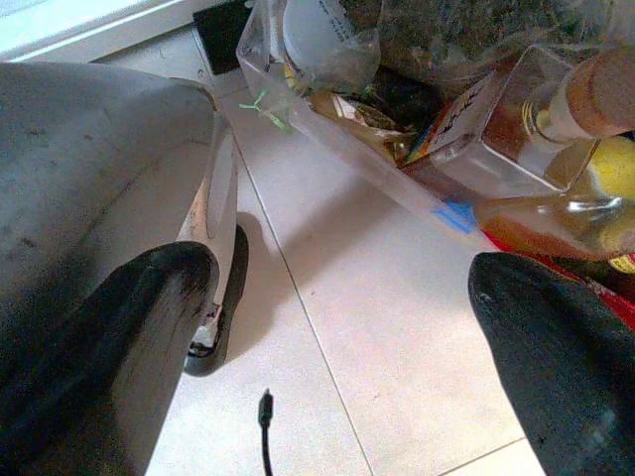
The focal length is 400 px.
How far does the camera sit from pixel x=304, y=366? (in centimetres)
57.9 centimetres
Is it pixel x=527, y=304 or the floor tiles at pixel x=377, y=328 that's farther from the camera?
the floor tiles at pixel x=377, y=328
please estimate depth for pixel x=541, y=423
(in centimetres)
7.2 centimetres
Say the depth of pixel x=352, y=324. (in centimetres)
58.3 centimetres
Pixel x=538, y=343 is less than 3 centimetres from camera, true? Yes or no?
no
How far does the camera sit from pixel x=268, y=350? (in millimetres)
579 millimetres
